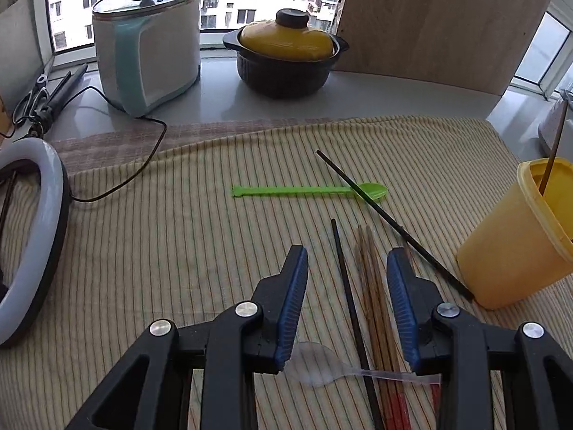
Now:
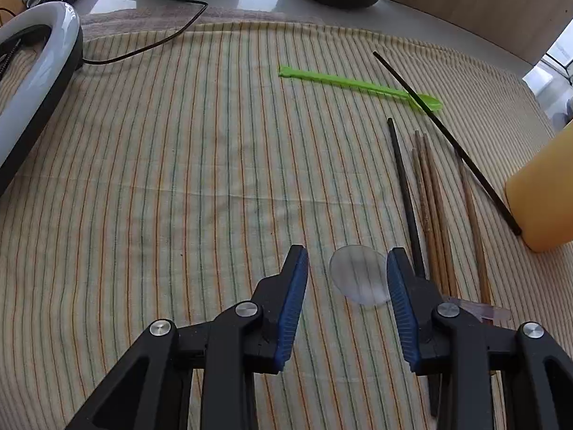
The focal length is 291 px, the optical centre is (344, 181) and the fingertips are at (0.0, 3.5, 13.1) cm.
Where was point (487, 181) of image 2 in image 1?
[433, 256]
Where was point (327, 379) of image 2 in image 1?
out of view
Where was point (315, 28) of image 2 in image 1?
[263, 134]
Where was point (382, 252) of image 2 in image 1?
[328, 345]
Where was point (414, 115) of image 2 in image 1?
[359, 208]
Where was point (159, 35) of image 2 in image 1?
[130, 169]
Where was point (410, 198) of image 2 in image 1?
[352, 292]
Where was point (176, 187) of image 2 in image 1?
[165, 309]
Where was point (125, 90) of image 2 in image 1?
[112, 224]
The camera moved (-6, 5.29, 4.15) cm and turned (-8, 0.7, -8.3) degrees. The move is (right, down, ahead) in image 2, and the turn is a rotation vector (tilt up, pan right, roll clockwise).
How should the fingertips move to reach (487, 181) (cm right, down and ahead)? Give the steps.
Match in image 1: (433, 256)
Lens distortion: too large to triangulate
Depth ~ 26.4 cm
Right of the camera ~ 14.2 cm
Down from the camera ~ 0.1 cm
Offset = (right, down, depth) - fingertips = (14.2, 0.1, 26.4) - (0.0, 3.5, 13.1) = (14.2, -3.4, 13.3) cm
If I closed now, would that point be between the fingertips? no
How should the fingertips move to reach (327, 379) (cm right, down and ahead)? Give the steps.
Match in image 1: out of view, so can't triangulate
Depth ~ 13.8 cm
Right of the camera ~ -1.0 cm
Down from the camera ~ 11.4 cm
Offset = (right, down, depth) - fingertips = (-1.0, 11.4, 13.8) - (0.0, 3.5, 13.1) = (-1.0, 7.9, 0.7) cm
If I closed now, would that point be between the fingertips? no
